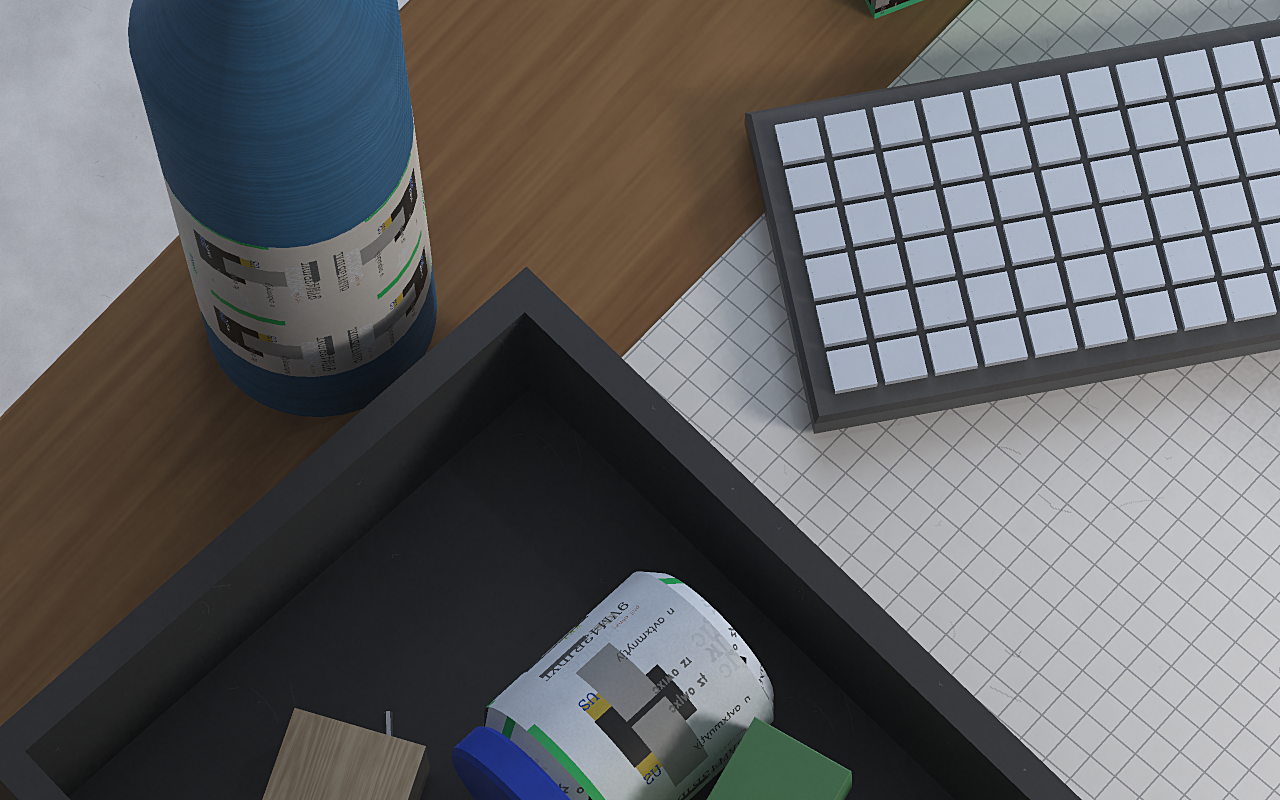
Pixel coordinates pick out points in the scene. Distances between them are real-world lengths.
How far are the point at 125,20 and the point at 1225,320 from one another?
1.178 m

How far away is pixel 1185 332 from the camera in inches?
58.19

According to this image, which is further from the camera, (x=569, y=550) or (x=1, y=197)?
(x=1, y=197)

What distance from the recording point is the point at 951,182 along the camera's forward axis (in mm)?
1501

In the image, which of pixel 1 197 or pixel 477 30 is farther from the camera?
pixel 1 197

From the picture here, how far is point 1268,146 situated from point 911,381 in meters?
0.167

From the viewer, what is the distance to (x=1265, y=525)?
1464mm

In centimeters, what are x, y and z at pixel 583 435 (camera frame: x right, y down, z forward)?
(-2.1, 1.3, 147.2)

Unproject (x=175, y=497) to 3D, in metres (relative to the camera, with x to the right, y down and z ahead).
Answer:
(-0.172, 0.036, 1.471)

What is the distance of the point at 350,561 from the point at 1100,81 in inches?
13.37

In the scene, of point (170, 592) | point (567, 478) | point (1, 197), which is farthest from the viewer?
point (1, 197)

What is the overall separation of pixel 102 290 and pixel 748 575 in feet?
3.534

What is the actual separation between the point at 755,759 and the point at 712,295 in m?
0.218

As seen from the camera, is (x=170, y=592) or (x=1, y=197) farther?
(x=1, y=197)

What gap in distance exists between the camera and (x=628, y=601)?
1.385m

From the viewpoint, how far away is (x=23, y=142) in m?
2.470

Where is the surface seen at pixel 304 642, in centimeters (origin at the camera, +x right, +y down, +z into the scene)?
(-12.2, 8.8, 144.6)

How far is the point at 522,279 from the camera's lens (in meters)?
1.421

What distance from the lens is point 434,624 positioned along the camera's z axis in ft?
4.752

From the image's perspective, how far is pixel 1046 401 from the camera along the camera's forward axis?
4.866 ft

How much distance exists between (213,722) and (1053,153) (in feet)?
1.250

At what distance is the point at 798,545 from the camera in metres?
1.383

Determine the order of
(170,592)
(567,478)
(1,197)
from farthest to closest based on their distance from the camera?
(1,197)
(567,478)
(170,592)
